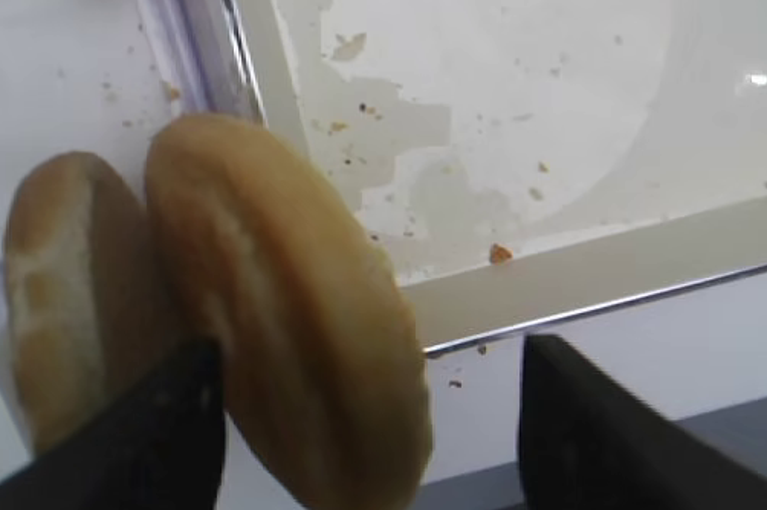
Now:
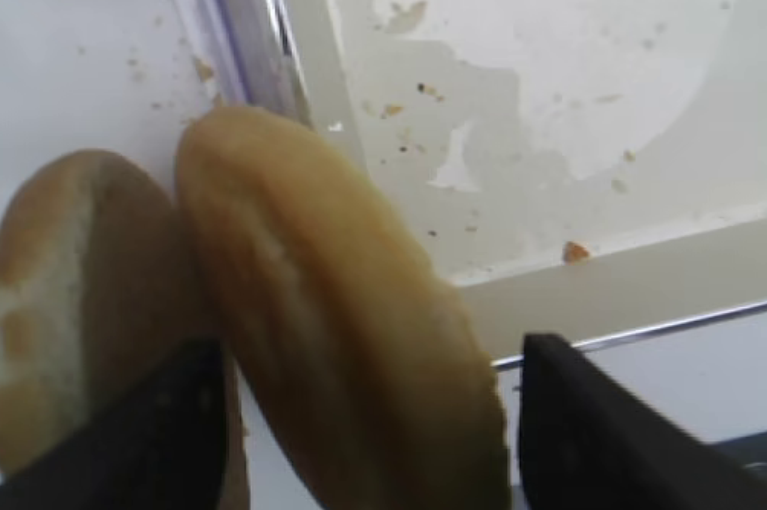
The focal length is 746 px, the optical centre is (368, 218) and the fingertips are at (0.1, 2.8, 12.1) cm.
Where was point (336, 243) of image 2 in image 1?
[284, 211]
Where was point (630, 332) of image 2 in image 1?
[546, 319]
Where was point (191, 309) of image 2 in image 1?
[161, 308]
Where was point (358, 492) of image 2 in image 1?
[303, 444]
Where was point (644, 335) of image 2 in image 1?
[557, 321]
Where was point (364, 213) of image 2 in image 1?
[309, 186]
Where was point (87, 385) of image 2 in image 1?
[99, 334]
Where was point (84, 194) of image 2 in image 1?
[83, 181]
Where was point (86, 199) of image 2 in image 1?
[85, 185]
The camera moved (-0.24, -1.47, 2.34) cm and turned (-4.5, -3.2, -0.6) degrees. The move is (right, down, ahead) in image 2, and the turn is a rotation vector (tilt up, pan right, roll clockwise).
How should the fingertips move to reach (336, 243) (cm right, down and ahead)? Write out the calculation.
In image 1: (284, 211)
Lens distortion: small
With the camera's turn undone = (284, 211) rotated by (4.5, 3.2, 0.6) degrees = (326, 152)
Disparity in y = 152 - 243 = -91 px
Pixels from centre = 152 - 218 = -66 px
Depth = (focal length × move down - pixels from centre × move ahead) / disparity = (746 × (-1.47) - (-66) × 2.34) / (-91) = (-1096.62 - (-154.44)) / (-91) = -942.18 / (-91) = 10.4 cm
Right of the camera = (x - centre x) × depth / focal length = (336 - 368) × 10.4 / 746 = -0.4 cm
Down from the camera = (y - centre y) × depth / focal length = (243 - 218) × 10.4 / 746 = 0.3 cm
Offset = (right, down, depth) - fingertips = (-0.4, 0.3, 10.4) - (0.1, 2.8, 12.1) = (-0.5, -2.5, -1.7) cm
Between the fingers? no
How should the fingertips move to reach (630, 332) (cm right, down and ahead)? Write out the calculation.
In image 1: (546, 319)
Lens distortion: small
With the camera's turn undone = (546, 319) rotated by (4.5, 3.2, 0.6) degrees = (588, 263)
Disparity in y = 263 - 332 = -69 px
Pixels from centre = 263 - 218 = 45 px
Depth = (focal length × move down - pixels from centre × move ahead) / disparity = (746 × (-1.47) - 45 × 2.34) / (-69) = (-1096.62 - 105.3) / (-69) = -1201.92 / (-69) = 17.4 cm
Right of the camera = (x - centre x) × depth / focal length = (630 - 368) × 17.4 / 746 = 6.1 cm
Down from the camera = (y - centre y) × depth / focal length = (332 - 218) × 17.4 / 746 = 2.7 cm
Offset = (right, down, depth) - fingertips = (6.1, 2.7, 17.4) - (0.1, 2.8, 12.1) = (6.0, -0.1, 5.3) cm
Between the fingers? no
